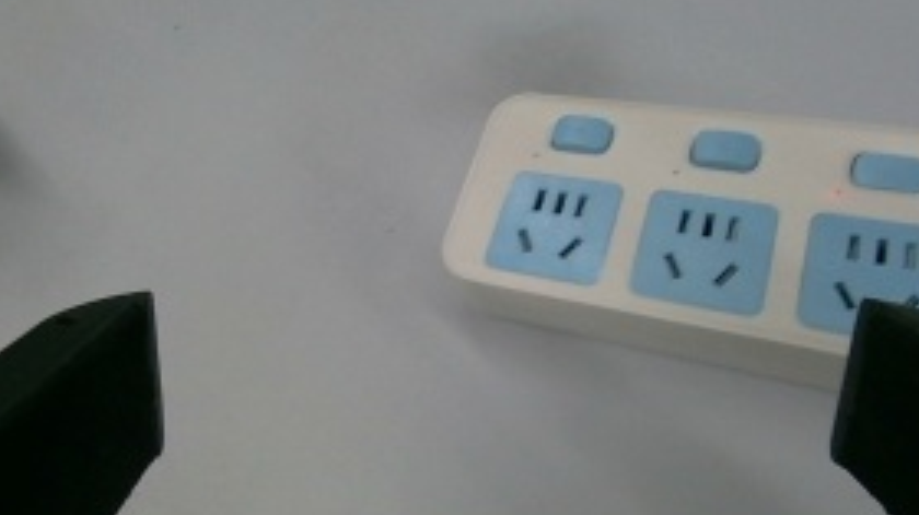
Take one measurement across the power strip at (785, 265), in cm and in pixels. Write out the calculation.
Actual size: about 7.3 cm
Edges: (775, 377), (799, 119)
Size in pixels = sqrt((799 - 775)^2 + (377 - 119)^2) = 259 px
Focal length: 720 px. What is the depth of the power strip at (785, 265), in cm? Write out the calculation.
Depth = focal length * actual size / size in pixels = 720 * 7.3 / 259 = 20.3 cm
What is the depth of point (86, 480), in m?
0.076
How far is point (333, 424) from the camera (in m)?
0.231
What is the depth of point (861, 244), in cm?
18.1
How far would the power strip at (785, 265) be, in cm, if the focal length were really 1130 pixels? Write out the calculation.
Depth = focal length * actual size / size in pixels = 1130 * 7.3 / 259 = 31.8 cm
